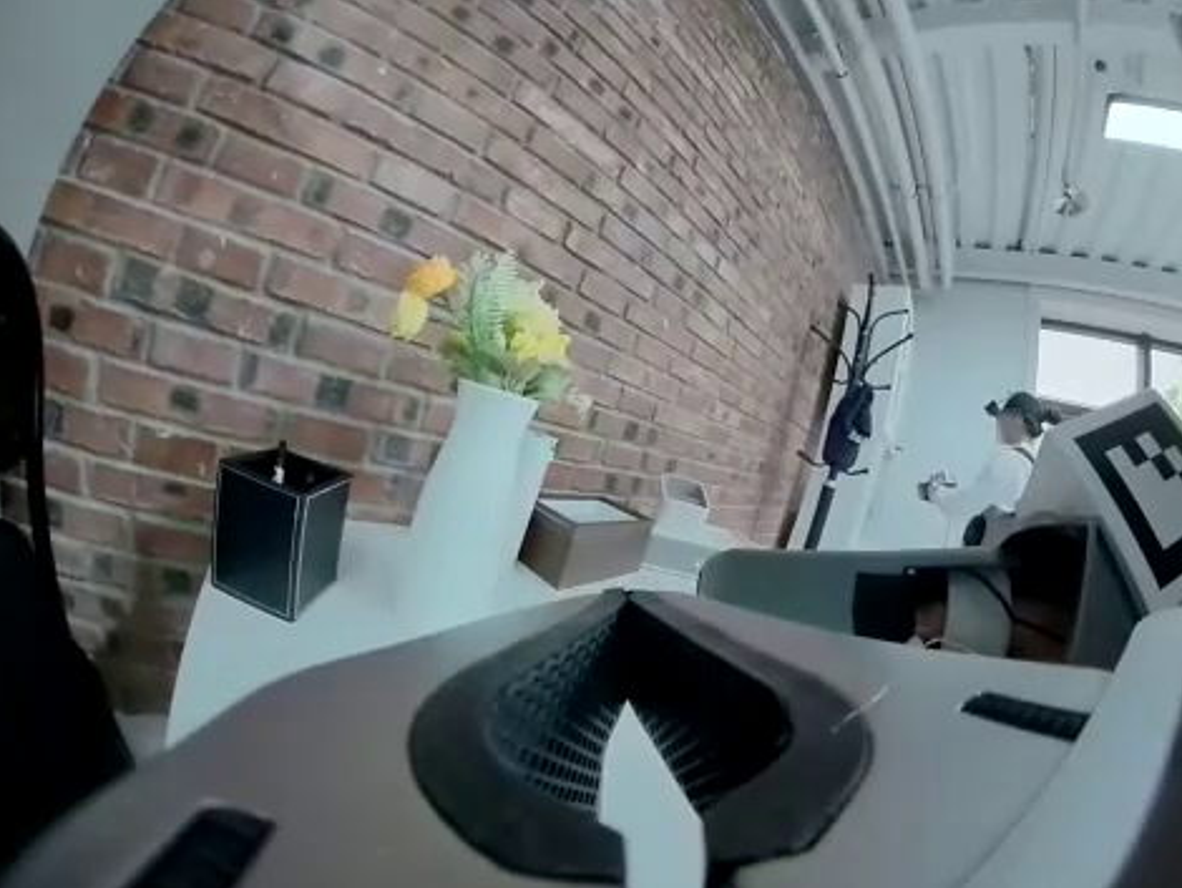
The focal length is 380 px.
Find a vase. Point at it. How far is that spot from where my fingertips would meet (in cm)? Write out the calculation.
Where the fingertips would meet: at (646, 591), depth: about 11.0 cm
Vase: at (458, 534), depth: about 32.0 cm
Ahead = object depth - fingertip depth = 32.0 - 11.0 = 21.0 cm
Right of the fingertips: about -15.4 cm
Down from the fingertips: about 5.3 cm
Total distance = sqrt(ahead^2 + right^2 + down^2) = sqrt(21.0^2 + (-15.4)^2 + 5.3^2) = 26.6 cm
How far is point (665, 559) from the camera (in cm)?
67.3
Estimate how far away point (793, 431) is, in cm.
152.3
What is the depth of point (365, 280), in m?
0.431
